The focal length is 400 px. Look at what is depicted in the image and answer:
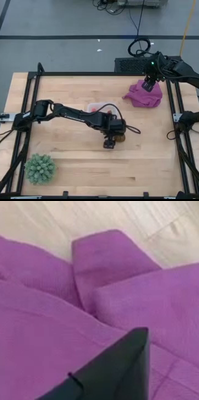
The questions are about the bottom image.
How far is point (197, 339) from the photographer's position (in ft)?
0.86

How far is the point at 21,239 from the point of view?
29.1 cm

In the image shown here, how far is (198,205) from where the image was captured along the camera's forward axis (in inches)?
11.91

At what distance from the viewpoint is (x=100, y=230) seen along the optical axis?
296 millimetres

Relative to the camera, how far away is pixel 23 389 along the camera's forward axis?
0.26 metres

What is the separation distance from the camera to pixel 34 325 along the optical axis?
0.816 ft

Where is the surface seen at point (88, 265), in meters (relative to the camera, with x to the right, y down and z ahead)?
(-0.006, -0.025, 0.277)

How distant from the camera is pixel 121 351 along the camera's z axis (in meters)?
0.09

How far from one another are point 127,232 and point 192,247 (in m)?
0.05

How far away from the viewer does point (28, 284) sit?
275 mm

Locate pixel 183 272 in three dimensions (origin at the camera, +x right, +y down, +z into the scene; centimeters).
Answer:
(6.0, -2.0, 27.2)

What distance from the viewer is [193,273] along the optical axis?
0.27 meters

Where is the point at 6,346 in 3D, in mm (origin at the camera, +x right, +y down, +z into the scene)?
(-52, 27, 246)

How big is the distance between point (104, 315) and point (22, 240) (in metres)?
0.08
